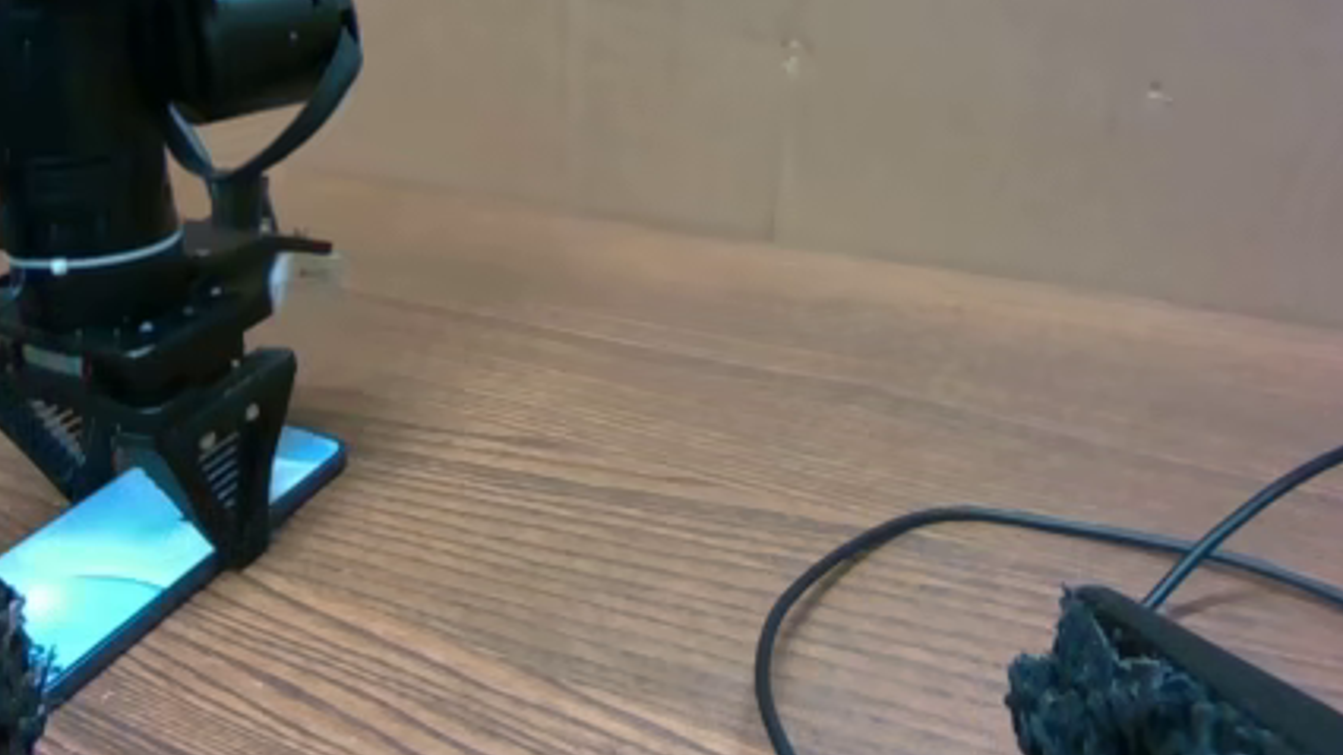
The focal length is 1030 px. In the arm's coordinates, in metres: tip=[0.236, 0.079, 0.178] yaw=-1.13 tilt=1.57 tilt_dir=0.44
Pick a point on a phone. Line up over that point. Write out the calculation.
Phone: pixel (140, 532)
Spot straight below the gripper: below the image
Gap right in the image ~ -0.160 m
Gap up in the image ~ 0.233 m
Image right, in the arm's axes = (cos(yaw), sin(yaw)) = (cos(-1.13), sin(-1.13)) = (0.427, -0.904)
Image up, in the arm's axes = (-sin(yaw), cos(yaw)) = (0.904, 0.427)
Move = gap right * image right + gap up * image up = -0.160 * (0.427, -0.904) + 0.233 * (0.904, 0.427) = (0.142, 0.244) m
Goal = tip + move = (0.236, 0.079) + (0.142, 0.244) = (0.378, 0.323) m
Length of the move = sqrt(0.142**2 + 0.244**2) = 0.282 m
Lined up before the move (within 0.02 m)? 0.282 >= 0.02, so no
